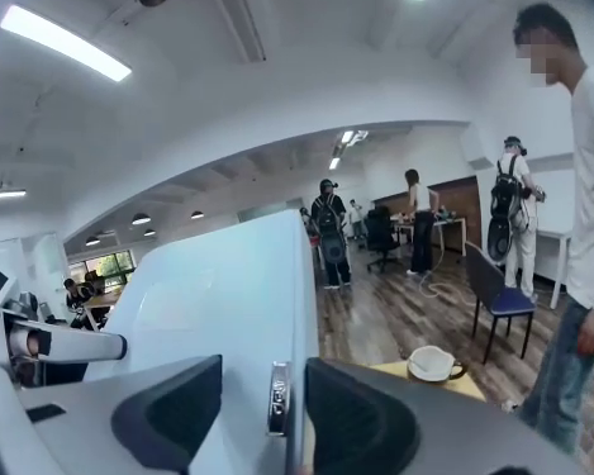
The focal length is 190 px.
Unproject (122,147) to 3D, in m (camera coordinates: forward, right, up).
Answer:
(2.247, -2.770, 1.611)

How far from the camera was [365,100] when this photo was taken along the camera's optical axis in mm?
2228

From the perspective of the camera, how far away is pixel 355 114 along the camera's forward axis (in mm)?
2248

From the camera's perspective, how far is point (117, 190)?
231.4 cm

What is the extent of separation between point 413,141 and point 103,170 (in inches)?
250.59

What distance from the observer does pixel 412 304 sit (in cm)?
206.0

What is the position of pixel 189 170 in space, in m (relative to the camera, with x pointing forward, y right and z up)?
(2.286, -1.418, 0.953)

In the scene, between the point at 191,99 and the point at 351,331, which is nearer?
the point at 351,331

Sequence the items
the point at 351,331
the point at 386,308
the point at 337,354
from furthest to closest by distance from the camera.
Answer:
the point at 386,308 → the point at 351,331 → the point at 337,354

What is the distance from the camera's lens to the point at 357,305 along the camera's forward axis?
2.273m

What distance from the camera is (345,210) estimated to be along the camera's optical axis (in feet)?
9.259

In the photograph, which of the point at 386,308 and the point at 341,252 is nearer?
the point at 386,308

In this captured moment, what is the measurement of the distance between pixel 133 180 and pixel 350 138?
456.8 cm

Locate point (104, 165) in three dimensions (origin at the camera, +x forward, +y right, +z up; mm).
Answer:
(2266, -3258, 1416)

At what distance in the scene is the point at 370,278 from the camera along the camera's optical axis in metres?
3.144

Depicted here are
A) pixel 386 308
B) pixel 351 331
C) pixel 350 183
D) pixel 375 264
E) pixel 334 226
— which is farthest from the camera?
pixel 350 183

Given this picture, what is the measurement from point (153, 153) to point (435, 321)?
412.7 cm

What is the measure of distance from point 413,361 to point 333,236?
8.004ft

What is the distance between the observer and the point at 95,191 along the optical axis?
2.312 meters

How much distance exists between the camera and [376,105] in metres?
2.228

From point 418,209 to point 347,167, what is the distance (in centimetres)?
367.0

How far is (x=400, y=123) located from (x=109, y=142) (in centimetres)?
453.4

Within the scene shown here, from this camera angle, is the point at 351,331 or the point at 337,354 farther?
the point at 351,331
